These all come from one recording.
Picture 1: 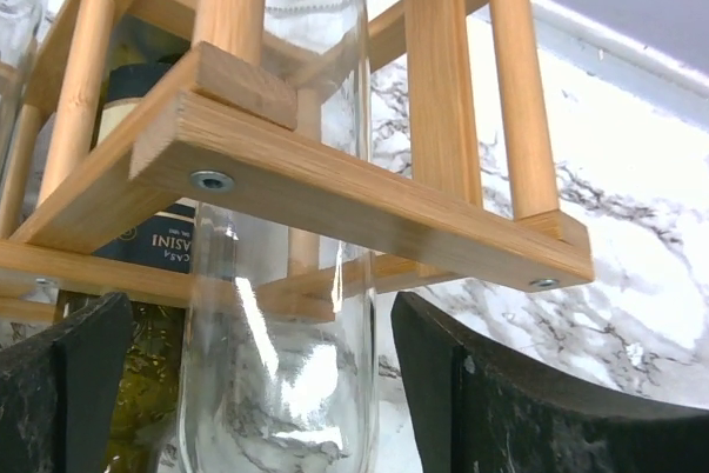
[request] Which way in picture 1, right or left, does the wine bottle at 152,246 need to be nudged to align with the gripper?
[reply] right
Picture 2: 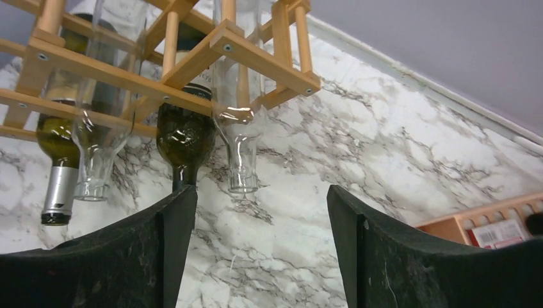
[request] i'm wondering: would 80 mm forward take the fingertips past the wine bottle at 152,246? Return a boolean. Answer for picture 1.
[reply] true
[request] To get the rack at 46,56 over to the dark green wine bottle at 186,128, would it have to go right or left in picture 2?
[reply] right
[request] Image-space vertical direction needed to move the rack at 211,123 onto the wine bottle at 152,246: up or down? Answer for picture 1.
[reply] down
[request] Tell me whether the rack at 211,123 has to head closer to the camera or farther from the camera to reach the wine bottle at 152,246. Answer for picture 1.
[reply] farther
